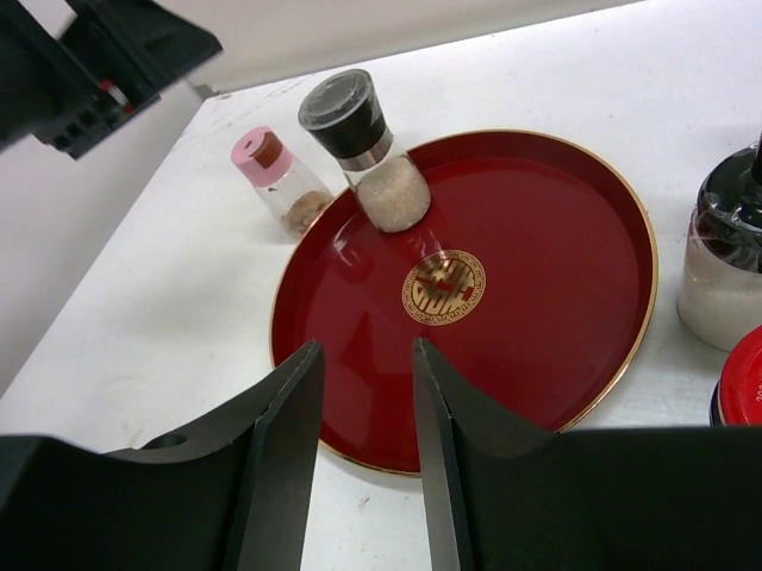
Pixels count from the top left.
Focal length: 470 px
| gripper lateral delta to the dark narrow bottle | Right 6.1 inches. |
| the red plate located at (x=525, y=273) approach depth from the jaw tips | 6.1 inches. |
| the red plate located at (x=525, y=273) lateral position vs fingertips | Right 4.5 inches. |
